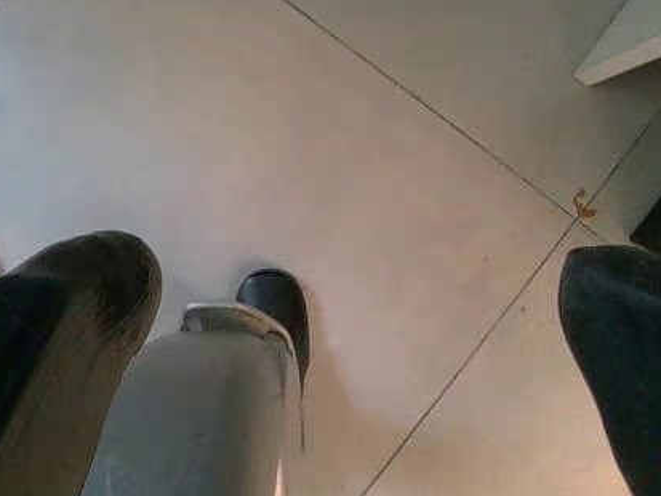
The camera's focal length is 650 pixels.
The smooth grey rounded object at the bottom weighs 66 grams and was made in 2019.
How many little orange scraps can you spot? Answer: Just one
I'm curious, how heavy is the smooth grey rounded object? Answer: 66 grams
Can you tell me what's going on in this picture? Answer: A camera looks down at a pale tiled floor, with dark rounded shapes at the left and right edges, a smooth grey rounded object at the bottom and a small orange scrap near where the tile lines meet.
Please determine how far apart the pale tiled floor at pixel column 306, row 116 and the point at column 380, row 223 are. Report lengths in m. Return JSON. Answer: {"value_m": 0.12}
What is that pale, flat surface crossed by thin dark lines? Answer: A tiled floor
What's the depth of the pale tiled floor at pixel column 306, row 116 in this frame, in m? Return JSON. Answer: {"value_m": 0.59}
